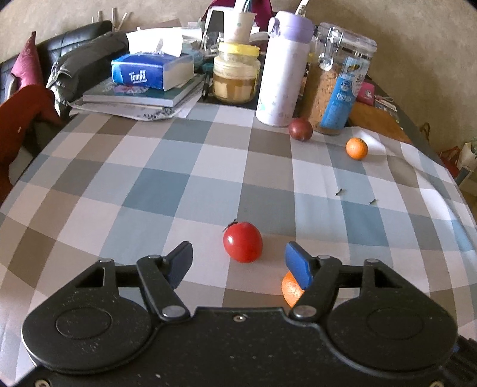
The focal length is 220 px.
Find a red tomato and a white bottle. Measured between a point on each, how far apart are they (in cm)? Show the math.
Red tomato: at (243, 242), depth ≈ 18.8 cm
White bottle: at (283, 71), depth ≈ 29.6 cm
Offset in the image plane ≈ 23.6 cm
Depth offset = 29.6 − 18.8 = 10.8 cm
Straight-line distance = √(offset in the image plane² + depth offset²) = √(23.6² + 10.8²) = 26.0 cm
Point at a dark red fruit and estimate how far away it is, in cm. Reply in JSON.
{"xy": [300, 129], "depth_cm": 32.7}
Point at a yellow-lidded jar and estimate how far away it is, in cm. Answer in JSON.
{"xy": [236, 74], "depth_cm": 36.0}
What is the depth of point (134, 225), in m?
0.214
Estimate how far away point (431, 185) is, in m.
0.314
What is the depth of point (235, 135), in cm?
33.6
